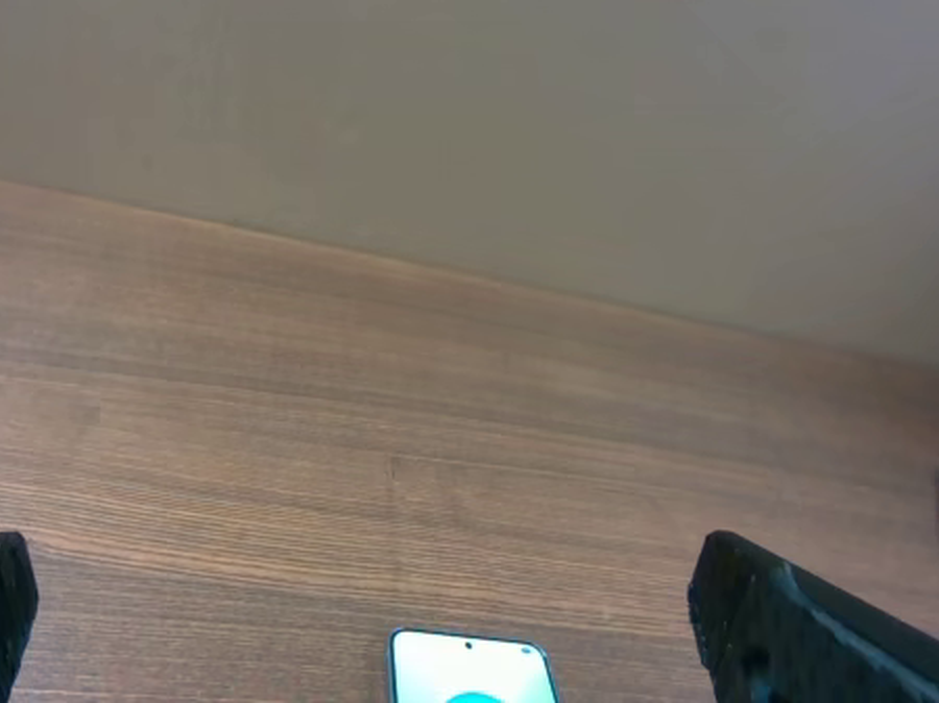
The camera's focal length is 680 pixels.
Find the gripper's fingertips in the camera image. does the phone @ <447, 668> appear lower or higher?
The phone @ <447, 668> is lower in the camera image.
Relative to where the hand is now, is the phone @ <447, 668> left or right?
I'm going with right.
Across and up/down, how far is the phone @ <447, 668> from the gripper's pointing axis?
Move the gripper 3.2 cm to the right and 17.0 cm down.
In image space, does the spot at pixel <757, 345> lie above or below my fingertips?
In the photo, the spot at pixel <757, 345> is above the fingertips.
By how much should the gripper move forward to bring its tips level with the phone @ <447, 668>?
Looks like 11.3 cm.
